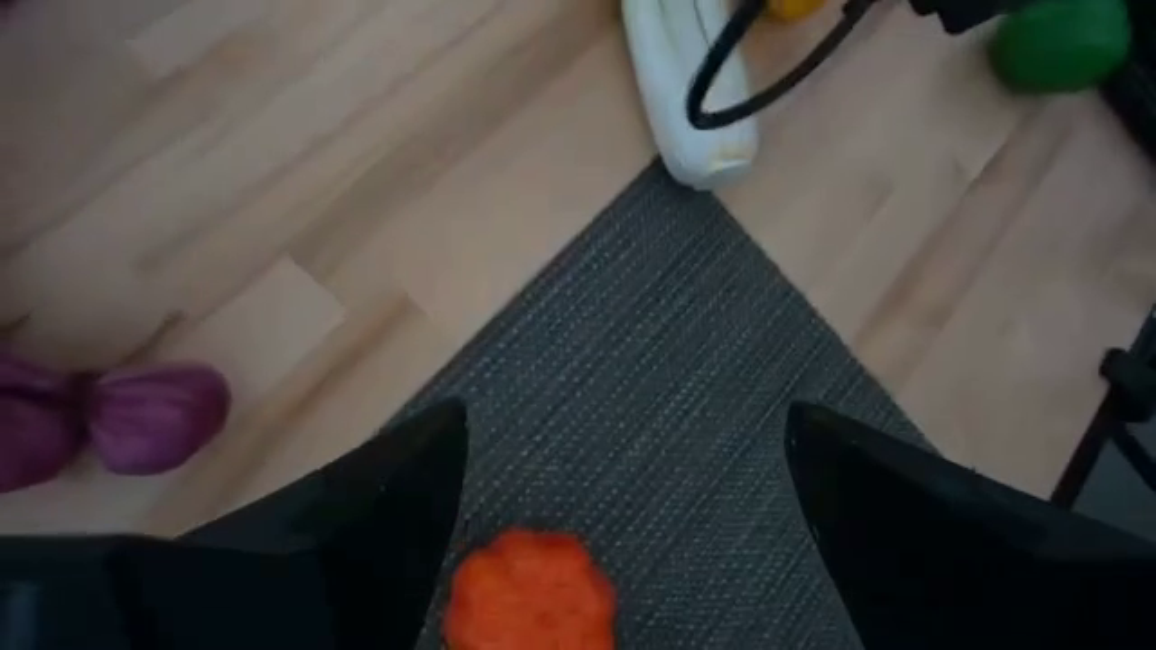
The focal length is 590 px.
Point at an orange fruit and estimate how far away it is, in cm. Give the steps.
Position in the image: (530, 587)
Opposite edges: (450, 589), (613, 589)
Apparent size = 613 - 450 = 163 px
True size ≈ 7.2 cm
Depth = focal length × true size / apparent size = 590 × 7.2 / 163 = 26.1 cm
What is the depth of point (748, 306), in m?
0.357
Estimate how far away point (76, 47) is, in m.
0.263
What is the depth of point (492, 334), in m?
0.307
